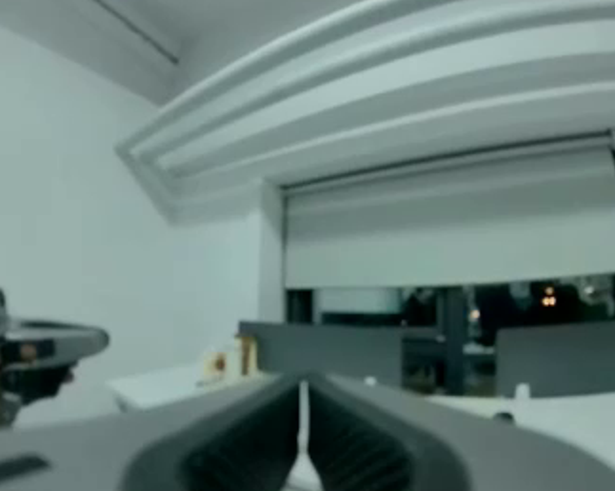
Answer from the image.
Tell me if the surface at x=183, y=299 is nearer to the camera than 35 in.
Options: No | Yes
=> No
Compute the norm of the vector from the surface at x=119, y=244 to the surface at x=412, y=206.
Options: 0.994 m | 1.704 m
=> 1.704 m
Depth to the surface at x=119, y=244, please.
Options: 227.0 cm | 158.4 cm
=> 158.4 cm
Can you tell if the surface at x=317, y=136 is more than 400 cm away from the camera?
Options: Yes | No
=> No
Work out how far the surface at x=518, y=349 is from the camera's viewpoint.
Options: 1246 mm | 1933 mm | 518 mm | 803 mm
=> 803 mm
